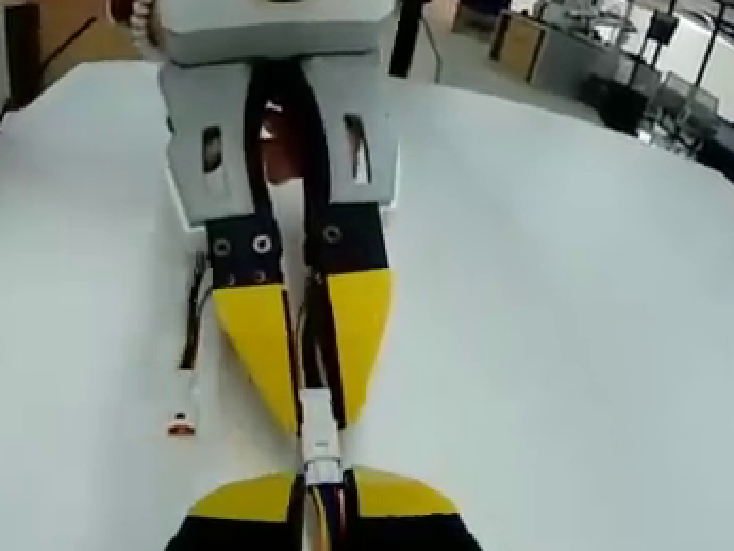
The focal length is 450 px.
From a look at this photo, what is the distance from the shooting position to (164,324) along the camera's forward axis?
17.6 centimetres

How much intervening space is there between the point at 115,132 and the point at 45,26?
184.2 cm

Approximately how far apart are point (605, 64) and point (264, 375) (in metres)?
5.479

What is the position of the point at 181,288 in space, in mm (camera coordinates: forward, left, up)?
(193, 84, -6)

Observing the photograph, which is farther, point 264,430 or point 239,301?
point 264,430

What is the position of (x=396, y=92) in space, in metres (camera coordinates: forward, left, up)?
(0.493, -0.038, 0.213)

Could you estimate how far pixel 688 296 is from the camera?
294 mm

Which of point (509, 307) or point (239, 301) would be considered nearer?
point (239, 301)

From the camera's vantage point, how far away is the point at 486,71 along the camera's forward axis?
4.327m

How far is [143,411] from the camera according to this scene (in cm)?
14.3

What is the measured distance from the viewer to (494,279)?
0.250 metres

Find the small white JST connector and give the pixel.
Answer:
[318, 447]

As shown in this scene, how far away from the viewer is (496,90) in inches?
148.89

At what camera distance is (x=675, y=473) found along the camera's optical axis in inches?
6.57

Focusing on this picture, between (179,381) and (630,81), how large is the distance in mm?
5577

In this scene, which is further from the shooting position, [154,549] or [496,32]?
[496,32]

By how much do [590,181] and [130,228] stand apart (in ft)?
1.374

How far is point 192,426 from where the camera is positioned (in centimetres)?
14.1

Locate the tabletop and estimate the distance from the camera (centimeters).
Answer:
(639, 354), 22.7 centimeters
